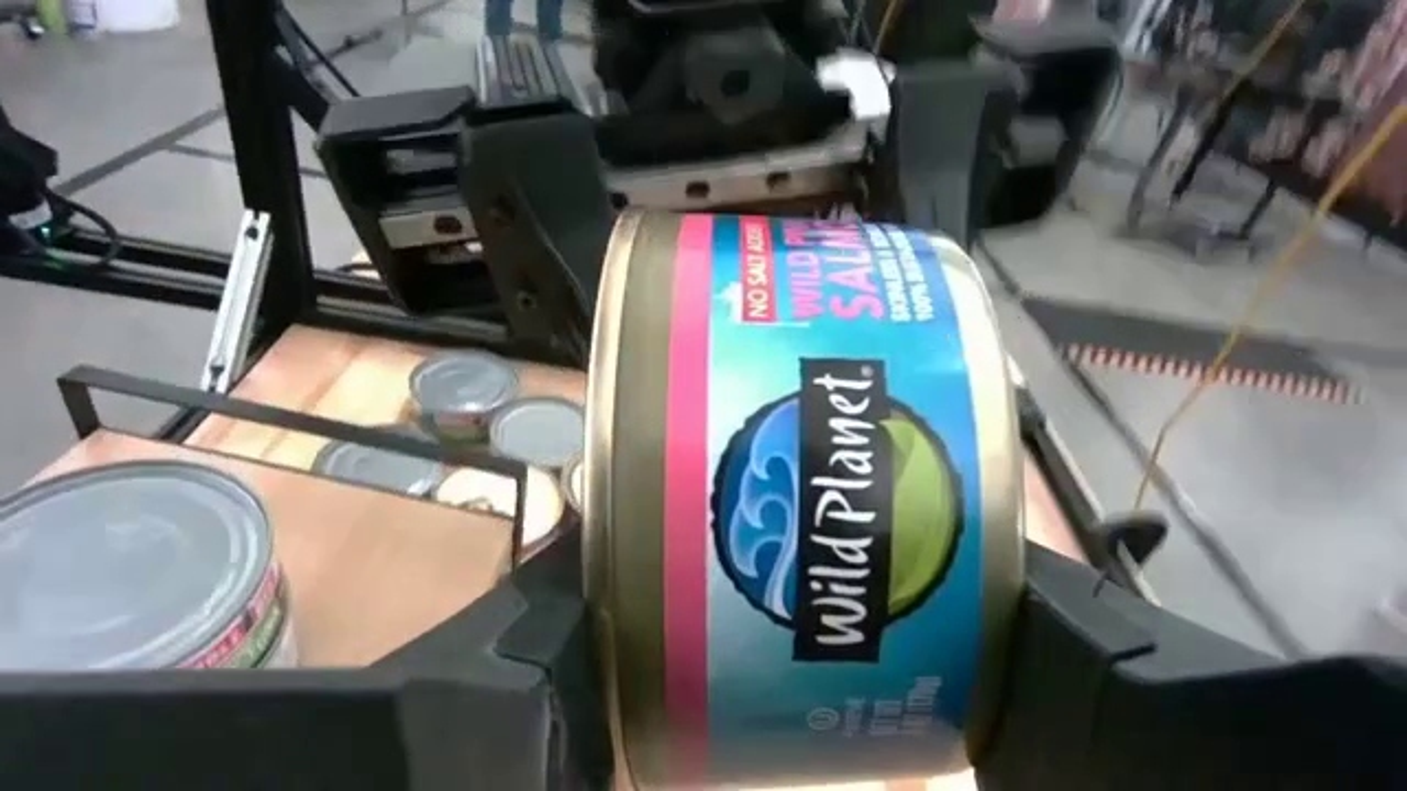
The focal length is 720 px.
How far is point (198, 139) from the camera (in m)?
2.760
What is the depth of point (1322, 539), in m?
2.184
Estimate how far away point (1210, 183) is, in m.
4.634
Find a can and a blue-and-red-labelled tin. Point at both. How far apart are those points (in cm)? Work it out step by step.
Can: pixel (462, 381), depth ~ 57.6 cm
Blue-and-red-labelled tin: pixel (803, 486), depth ~ 6.8 cm
Gap across the image ~ 21.3 cm
Depth gap = 57.6 - 6.8 = 50.8 cm
Total distance = sqrt(gap across the image**2 + depth gap**2) = sqrt(21.3**2 + 50.8**2) = 55.1 cm
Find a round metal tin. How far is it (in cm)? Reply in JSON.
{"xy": [539, 425], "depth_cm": 55.9}
